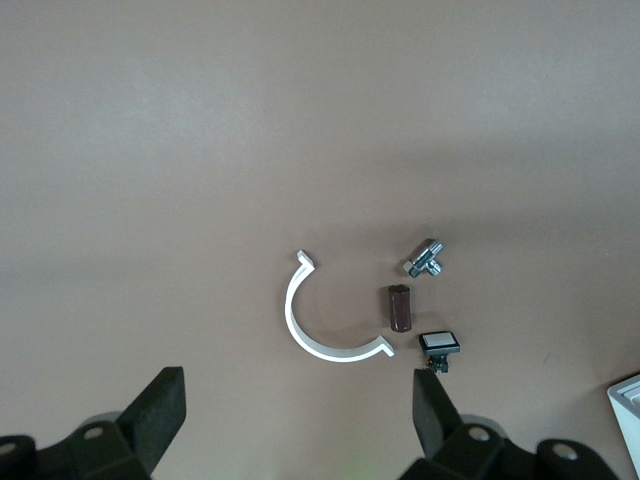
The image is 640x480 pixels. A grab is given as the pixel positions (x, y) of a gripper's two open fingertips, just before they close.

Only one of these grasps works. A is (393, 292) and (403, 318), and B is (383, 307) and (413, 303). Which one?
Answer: B

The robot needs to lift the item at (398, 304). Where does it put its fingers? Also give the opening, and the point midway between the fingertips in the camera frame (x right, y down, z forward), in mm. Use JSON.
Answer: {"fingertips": [[381, 308], [415, 304]], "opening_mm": 48, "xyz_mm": [107, 88, 550]}

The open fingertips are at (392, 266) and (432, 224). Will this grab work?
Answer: No

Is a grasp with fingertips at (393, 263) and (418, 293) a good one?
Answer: No

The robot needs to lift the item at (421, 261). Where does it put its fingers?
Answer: [[412, 245], [439, 275]]

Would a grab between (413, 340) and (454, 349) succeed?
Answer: Yes

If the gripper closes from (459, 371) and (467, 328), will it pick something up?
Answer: No

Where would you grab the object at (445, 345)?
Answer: [[419, 358], [462, 336]]

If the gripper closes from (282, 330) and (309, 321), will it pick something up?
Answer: Yes

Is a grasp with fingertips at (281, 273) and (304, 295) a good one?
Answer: Yes

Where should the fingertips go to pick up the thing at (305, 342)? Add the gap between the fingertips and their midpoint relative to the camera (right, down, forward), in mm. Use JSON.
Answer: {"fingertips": [[295, 343], [311, 330]], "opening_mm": 31, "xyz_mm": [-29, 134, 559]}

